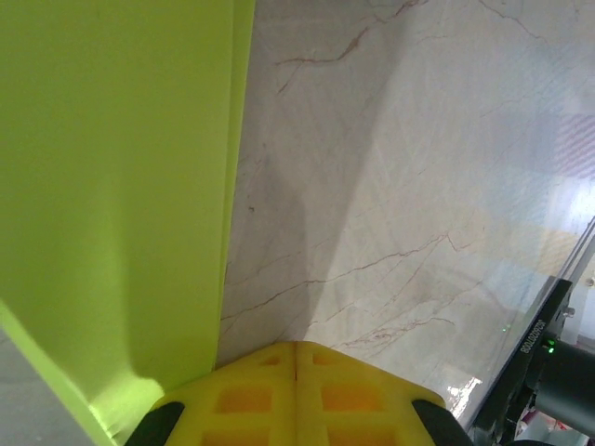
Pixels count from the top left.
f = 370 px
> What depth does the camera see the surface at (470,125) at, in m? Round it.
0.14 m.
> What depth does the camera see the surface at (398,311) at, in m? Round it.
0.13 m.
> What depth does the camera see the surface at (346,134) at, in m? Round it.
0.09 m.
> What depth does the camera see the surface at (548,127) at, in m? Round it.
0.20 m.
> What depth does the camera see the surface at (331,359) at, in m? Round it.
0.08 m.
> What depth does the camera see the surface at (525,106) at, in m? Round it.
0.17 m.
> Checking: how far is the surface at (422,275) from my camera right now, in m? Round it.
0.14 m.
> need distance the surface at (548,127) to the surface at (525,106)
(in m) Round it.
0.05 m.
